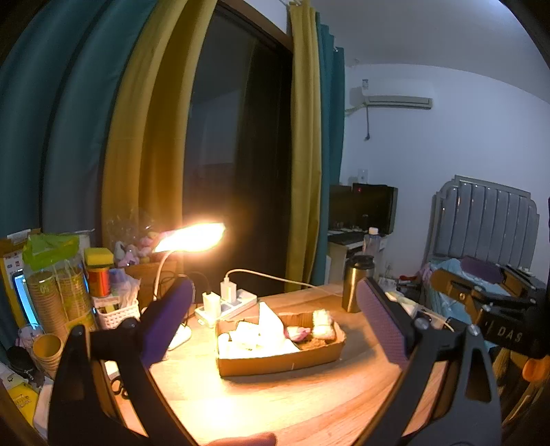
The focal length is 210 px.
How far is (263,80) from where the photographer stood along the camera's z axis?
117.2cm

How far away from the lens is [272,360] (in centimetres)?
32.1

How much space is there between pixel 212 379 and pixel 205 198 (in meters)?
0.73

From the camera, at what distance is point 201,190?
0.87m

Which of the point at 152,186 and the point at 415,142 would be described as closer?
the point at 152,186

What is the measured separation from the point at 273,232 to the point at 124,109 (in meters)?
0.98

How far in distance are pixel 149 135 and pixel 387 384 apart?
2.884ft

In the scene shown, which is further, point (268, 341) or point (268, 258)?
point (268, 258)

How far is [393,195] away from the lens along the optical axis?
1.69 meters

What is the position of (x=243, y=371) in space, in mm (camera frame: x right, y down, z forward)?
(-55, 285, 322)

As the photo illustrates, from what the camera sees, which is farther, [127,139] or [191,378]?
[127,139]

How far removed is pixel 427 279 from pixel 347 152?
1.56 m

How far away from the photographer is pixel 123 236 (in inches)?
18.05

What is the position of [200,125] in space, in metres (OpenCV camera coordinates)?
(-0.329, -0.436, 0.839)

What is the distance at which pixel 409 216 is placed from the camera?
1.83 m

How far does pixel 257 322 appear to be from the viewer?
1.436 ft

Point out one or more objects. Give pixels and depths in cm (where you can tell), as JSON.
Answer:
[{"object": "steel mug", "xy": [353, 282]}, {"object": "pink plush", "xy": [298, 332], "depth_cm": 39.8}, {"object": "lit desk lamp", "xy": [188, 236], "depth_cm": 31.0}, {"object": "shallow cardboard tray", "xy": [275, 364], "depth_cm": 32.8}]

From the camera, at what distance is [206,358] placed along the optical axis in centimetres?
36.6
